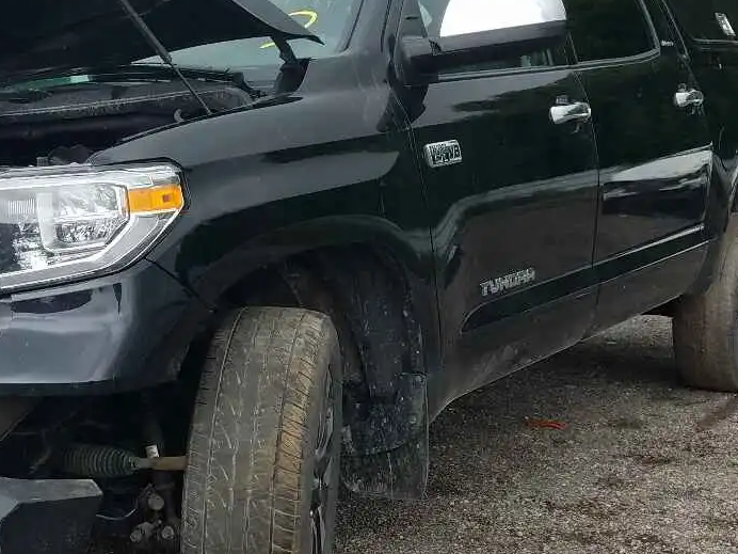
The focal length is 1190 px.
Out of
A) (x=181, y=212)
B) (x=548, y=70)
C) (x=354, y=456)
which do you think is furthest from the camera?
(x=548, y=70)

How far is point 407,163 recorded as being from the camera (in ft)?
10.4

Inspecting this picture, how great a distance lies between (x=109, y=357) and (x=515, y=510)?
2089mm

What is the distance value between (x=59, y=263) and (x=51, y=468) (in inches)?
20.0

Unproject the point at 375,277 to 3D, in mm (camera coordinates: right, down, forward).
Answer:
(14, 1, 3188)

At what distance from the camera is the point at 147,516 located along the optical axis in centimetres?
290

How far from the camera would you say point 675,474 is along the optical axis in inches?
178

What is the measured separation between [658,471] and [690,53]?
171 cm

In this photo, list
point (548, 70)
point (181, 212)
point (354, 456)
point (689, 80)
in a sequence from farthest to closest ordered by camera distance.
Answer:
point (689, 80), point (548, 70), point (354, 456), point (181, 212)

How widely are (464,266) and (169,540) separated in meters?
1.13

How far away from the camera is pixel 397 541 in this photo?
12.3ft

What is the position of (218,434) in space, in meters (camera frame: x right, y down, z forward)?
(-0.33, 0.35, 2.59)

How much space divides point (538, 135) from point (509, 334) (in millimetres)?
626

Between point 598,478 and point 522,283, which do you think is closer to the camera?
point 522,283

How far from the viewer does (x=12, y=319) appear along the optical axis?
2.38 metres

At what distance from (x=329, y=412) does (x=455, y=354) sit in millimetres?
689

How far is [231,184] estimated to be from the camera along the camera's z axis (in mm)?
2602

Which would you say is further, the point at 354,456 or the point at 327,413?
the point at 354,456

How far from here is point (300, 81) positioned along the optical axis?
2998mm

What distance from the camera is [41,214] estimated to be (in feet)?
7.89

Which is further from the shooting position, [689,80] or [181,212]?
[689,80]

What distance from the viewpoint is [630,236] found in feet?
14.6

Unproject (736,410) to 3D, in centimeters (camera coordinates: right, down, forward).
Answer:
(158, 59, 544)
